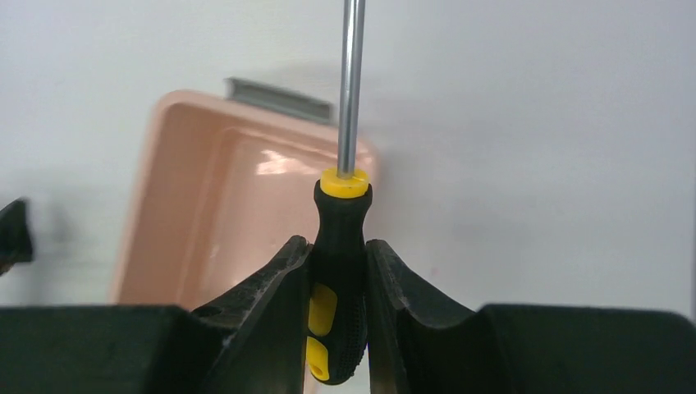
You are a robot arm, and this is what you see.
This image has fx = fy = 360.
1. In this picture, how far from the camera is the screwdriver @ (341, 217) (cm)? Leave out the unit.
11.9
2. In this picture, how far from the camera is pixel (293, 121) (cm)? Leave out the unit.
30.5
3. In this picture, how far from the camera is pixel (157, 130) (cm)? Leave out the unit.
31.8
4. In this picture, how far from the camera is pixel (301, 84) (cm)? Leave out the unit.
45.1
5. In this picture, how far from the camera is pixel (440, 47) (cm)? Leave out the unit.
43.1
